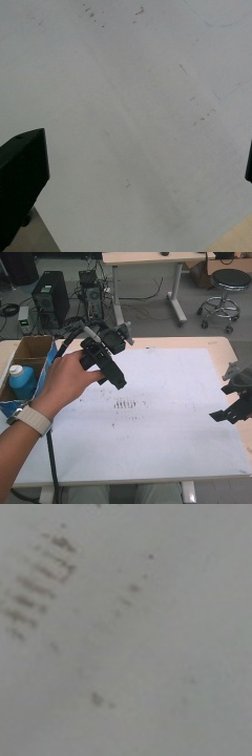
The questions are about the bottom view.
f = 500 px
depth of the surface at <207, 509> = 33.6 centimetres.
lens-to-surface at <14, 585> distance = 32.4 centimetres.
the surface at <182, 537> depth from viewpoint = 33.4 centimetres.
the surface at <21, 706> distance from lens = 31.8 centimetres.
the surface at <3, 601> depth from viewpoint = 32.3 centimetres.
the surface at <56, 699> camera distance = 32.0 centimetres.
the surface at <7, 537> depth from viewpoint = 32.7 centimetres.
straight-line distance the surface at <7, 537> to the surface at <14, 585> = 3.3 centimetres.
